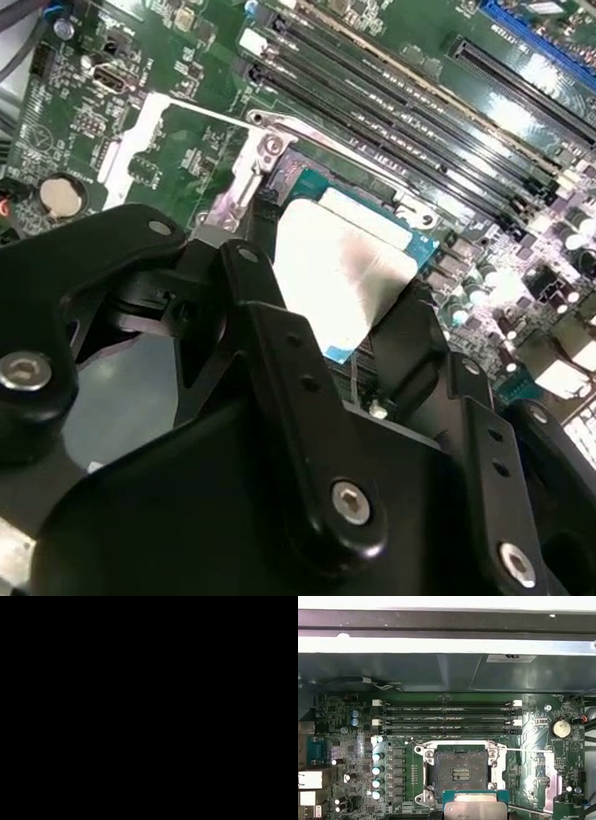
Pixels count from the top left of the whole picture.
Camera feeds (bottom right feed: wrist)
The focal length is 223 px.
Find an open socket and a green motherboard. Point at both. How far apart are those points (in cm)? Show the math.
Open socket: at (460, 772), depth: about 24.6 cm
Green motherboard: at (351, 747), depth: about 24.3 cm
Offset across the image: about 12.4 cm
Depth offset = 24.6 - 24.3 = 0.3 cm
Straight-line distance = sqrt(offset across the image^2 + depth offset^2) = sqrt(12.4^2 + 0.3^2) = 12.4 cm
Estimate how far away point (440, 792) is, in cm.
24.4
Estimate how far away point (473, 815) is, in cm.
14.7
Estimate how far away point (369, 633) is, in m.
0.097
